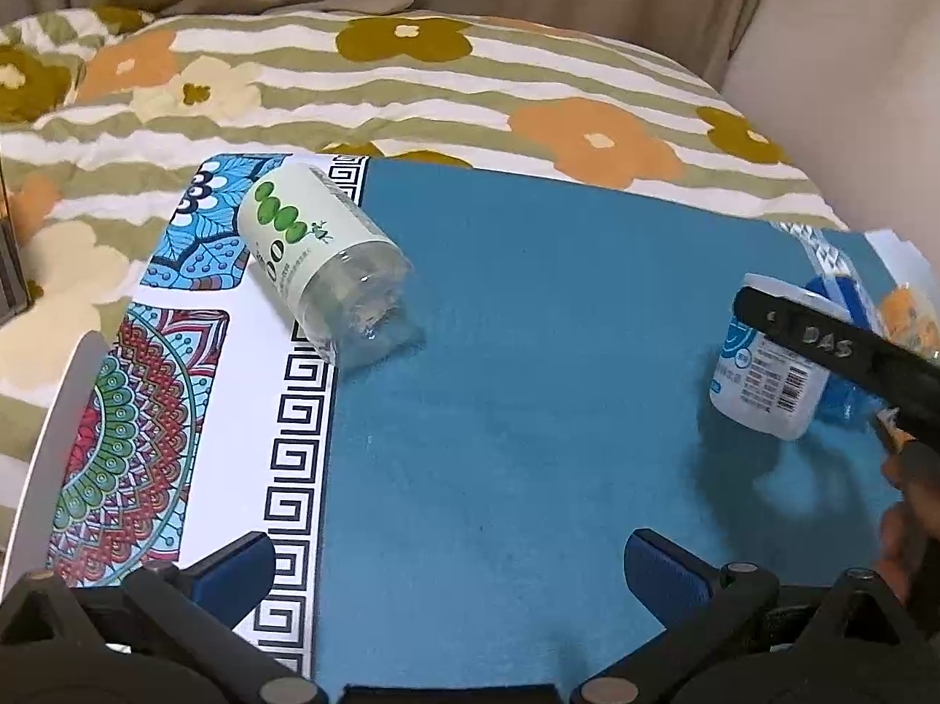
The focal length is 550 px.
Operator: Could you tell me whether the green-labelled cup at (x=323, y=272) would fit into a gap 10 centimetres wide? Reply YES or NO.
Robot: YES.
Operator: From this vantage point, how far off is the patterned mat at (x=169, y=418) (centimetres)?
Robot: ~24.5 centimetres.
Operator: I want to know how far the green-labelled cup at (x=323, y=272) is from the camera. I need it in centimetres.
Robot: ~23.7 centimetres.
